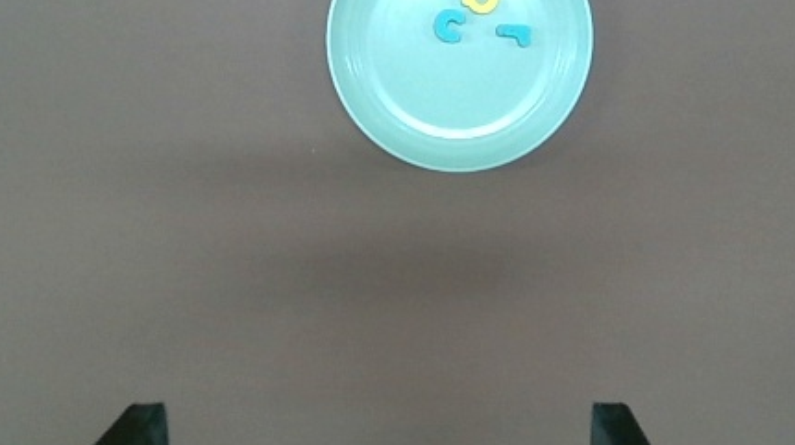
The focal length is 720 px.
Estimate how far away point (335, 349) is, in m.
0.604
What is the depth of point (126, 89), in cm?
55.9
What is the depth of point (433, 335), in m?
0.603
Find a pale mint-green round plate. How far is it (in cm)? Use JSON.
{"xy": [461, 30], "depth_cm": 54.7}
